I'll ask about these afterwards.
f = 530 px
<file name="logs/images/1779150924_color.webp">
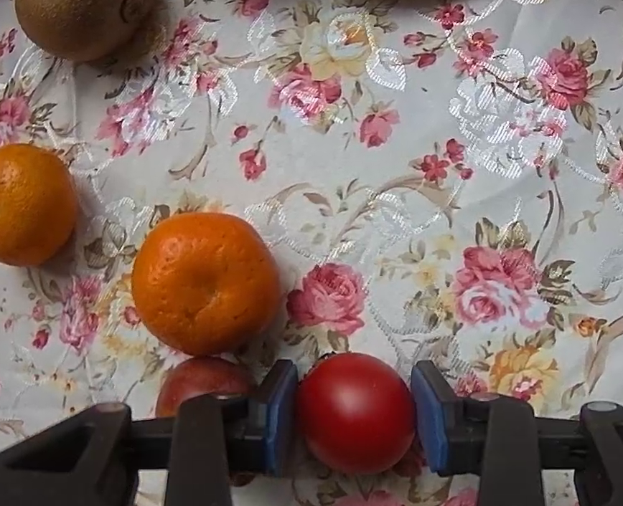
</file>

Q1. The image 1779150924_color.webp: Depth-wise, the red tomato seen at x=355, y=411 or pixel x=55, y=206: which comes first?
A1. the red tomato seen at x=355, y=411

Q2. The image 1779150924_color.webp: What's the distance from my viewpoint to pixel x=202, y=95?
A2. 0.185 m

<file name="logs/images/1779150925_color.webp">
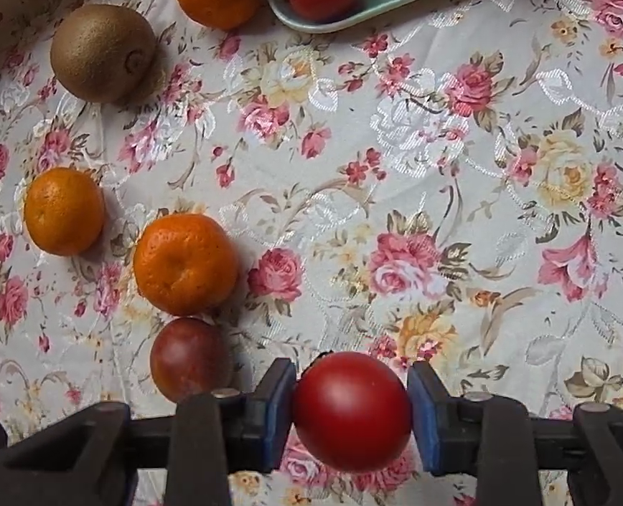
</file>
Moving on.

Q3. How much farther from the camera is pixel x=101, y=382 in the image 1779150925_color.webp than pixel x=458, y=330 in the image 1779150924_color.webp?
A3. 0.085 m

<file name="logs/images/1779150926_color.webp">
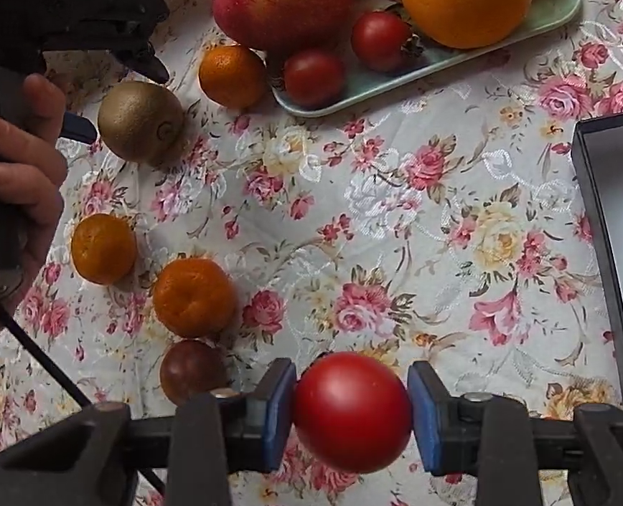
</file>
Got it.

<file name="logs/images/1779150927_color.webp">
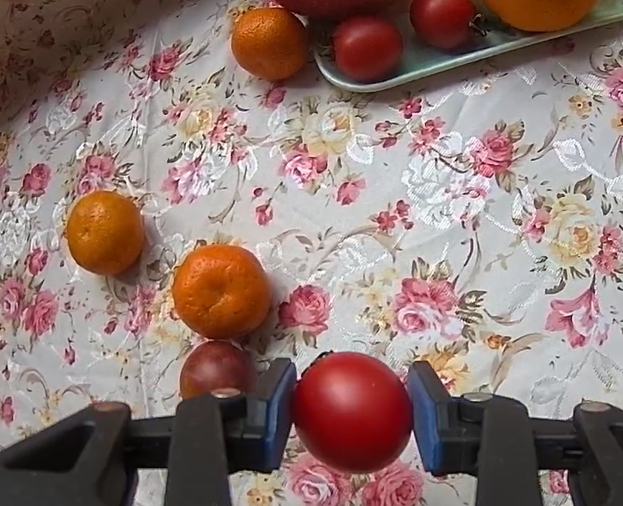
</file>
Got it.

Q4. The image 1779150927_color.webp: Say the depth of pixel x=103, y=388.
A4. 0.265 m

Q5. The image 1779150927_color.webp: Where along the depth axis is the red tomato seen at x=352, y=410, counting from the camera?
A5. 0.115 m

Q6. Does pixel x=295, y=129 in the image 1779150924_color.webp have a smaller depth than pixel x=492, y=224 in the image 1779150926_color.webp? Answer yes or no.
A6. yes

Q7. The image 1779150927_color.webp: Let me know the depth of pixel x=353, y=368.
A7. 0.121 m

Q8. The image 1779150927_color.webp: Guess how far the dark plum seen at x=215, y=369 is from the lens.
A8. 0.221 m

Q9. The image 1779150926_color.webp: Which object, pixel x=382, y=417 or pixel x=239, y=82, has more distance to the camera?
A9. pixel x=239, y=82

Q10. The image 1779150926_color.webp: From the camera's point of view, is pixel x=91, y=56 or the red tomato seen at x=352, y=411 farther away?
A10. pixel x=91, y=56

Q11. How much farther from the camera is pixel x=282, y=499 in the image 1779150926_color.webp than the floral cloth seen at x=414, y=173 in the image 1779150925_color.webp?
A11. 0.045 m

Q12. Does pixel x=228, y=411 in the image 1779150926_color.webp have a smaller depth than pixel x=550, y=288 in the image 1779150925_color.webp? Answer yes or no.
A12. yes

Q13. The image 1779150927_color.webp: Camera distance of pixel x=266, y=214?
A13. 0.262 m

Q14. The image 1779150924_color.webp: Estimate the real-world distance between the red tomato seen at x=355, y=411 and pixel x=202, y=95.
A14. 0.124 m

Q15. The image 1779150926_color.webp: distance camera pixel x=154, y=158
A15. 0.326 m

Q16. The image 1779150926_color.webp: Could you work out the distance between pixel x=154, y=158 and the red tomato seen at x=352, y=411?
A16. 0.255 m

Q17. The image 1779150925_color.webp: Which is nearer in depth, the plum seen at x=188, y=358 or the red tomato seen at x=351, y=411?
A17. the red tomato

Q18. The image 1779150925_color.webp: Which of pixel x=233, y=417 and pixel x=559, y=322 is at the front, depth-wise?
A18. pixel x=233, y=417

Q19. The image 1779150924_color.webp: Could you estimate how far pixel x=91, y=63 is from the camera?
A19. 0.195 m

